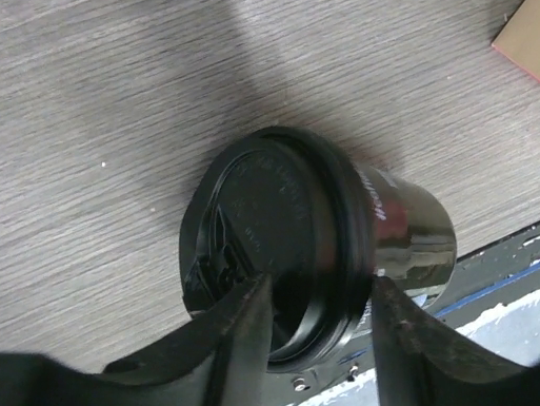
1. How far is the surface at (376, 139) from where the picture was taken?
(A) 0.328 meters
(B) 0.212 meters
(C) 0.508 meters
B
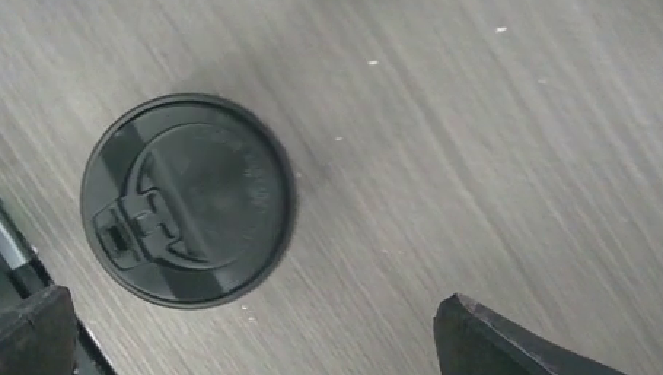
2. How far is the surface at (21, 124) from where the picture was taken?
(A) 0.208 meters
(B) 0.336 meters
B
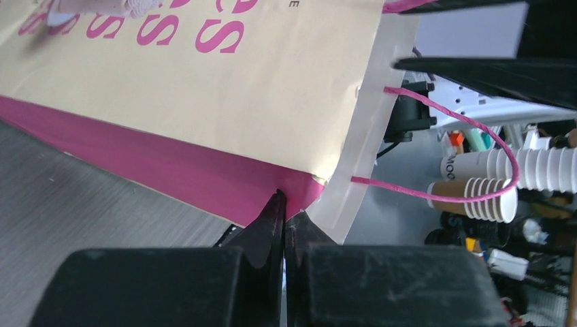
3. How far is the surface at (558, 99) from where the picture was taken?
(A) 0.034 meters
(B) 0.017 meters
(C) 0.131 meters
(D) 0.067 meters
C
